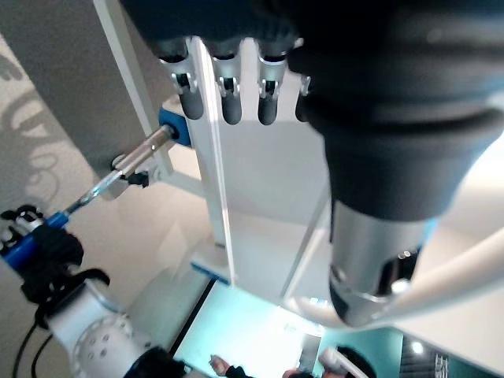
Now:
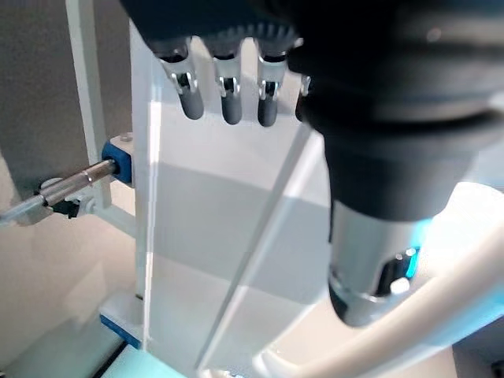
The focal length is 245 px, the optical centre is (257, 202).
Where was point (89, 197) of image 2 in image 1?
[154, 166]
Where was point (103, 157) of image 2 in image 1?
[160, 123]
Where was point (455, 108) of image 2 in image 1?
on the gripper
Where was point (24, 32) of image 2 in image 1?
[52, 16]
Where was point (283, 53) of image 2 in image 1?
on the gripper
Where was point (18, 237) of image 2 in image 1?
[108, 211]
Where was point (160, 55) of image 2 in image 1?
on the gripper
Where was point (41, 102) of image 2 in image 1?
[89, 85]
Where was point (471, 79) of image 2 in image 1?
on the gripper
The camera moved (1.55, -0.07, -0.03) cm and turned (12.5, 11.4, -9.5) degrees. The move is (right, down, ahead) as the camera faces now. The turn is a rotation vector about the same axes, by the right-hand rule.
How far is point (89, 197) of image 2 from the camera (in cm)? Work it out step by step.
In image 1: (154, 166)
Lens distortion: small
With the camera's turn undone = (154, 166) rotated by (-12.5, -11.4, 9.5) degrees = (97, 196)
Parallax in x = 97 − 89 = 8 px, too small to triangulate
Depth ≈ 59.4 cm
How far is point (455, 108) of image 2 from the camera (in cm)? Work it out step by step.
In image 1: it moves with the camera, so can't triangulate
Depth ≈ 4.8 cm
